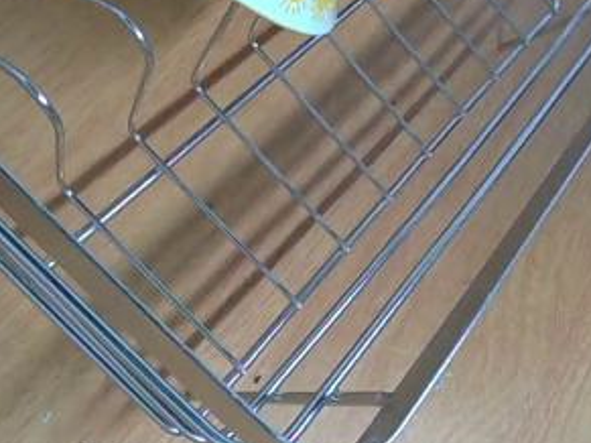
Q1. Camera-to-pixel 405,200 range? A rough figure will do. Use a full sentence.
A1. The estimated depth of pixel 405,200 from the camera is 332 mm.

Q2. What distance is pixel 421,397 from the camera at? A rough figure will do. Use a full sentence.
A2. The distance from the camera to pixel 421,397 is 177 mm.

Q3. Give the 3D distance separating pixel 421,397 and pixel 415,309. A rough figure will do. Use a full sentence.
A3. Pixel 421,397 and pixel 415,309 are 141 mm apart.

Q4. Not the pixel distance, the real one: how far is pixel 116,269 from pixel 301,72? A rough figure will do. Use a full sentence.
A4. The distance from pixel 116,269 to pixel 301,72 is 116 mm.

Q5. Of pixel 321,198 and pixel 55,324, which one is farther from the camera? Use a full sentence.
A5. In this photo, of pixel 55,324 and pixel 321,198, the more distant one is pixel 321,198.

